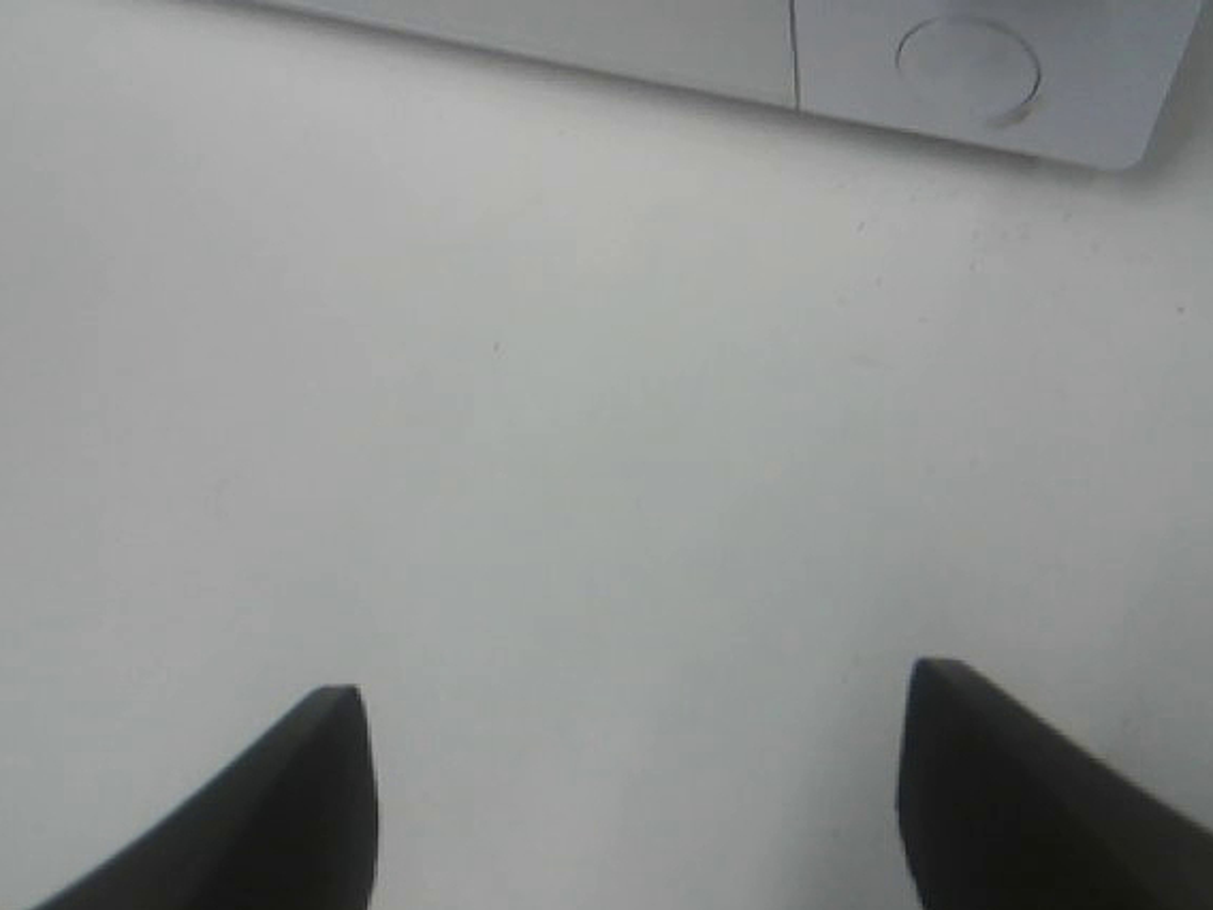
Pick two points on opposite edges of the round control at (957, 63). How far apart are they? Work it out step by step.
Real span ≈ 3.7 cm
Edge pixels: (901, 45), (1037, 90)
Span in the image = √((1037 − 901)² + (90 − 45)²) = 143 px
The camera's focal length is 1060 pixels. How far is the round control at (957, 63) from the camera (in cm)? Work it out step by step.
Distance from the camera = focal length × real span / span in the image = 1060 × 3.7 / 143 = 27.4 cm
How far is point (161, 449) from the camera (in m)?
0.34
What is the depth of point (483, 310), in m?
0.33
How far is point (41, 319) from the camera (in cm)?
36.2
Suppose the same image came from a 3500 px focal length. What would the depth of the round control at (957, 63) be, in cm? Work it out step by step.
Distance from the camera = focal length × real span / span in the image = 3500 × 3.7 / 143 = 90.6 cm
